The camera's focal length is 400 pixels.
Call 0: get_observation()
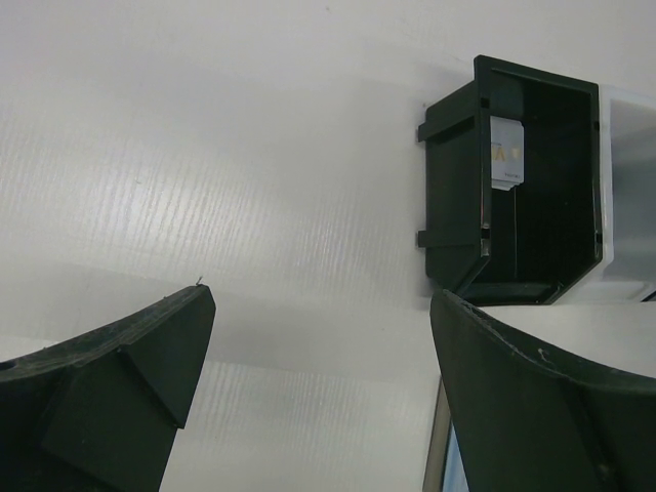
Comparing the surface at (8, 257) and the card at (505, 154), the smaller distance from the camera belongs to the surface at (8, 257).
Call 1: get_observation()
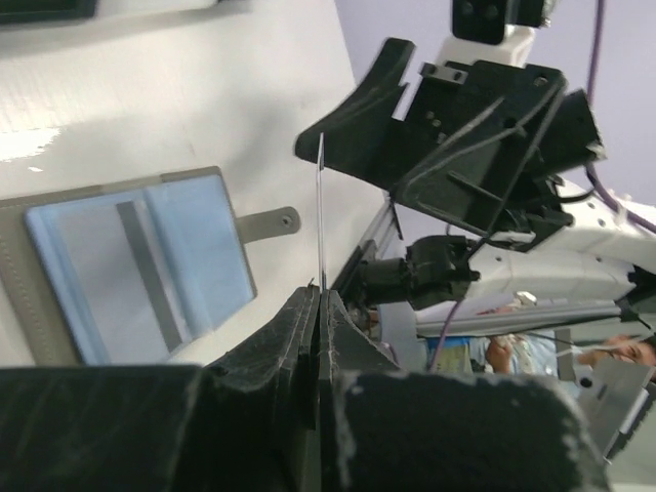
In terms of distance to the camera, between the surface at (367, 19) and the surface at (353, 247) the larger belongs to the surface at (367, 19).
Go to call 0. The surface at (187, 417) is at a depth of twelve centimetres.
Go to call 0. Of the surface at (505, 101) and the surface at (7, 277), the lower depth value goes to the surface at (7, 277).
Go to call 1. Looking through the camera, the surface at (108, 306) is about twenty centimetres away.
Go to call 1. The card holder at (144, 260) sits twenty-two centimetres from the camera.
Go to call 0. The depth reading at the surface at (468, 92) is twenty-eight centimetres.
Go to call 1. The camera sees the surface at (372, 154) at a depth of twenty-nine centimetres.
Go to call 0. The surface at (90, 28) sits twenty-six centimetres from the camera.
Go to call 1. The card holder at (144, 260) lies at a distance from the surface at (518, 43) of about twenty-seven centimetres.
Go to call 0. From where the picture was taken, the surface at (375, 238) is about thirty-three centimetres away.
